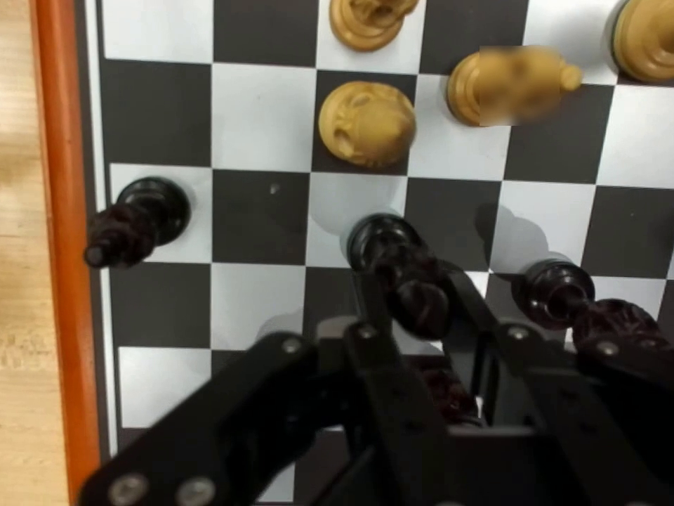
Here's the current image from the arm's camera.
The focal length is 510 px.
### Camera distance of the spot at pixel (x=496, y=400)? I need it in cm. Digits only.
12.5

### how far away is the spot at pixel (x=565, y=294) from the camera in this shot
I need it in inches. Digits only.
8.3

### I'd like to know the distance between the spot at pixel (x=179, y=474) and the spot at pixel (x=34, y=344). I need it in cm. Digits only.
20.1

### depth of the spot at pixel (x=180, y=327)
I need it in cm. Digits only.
22.4

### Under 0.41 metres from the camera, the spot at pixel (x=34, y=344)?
yes

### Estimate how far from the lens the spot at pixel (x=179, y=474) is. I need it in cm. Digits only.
8.1

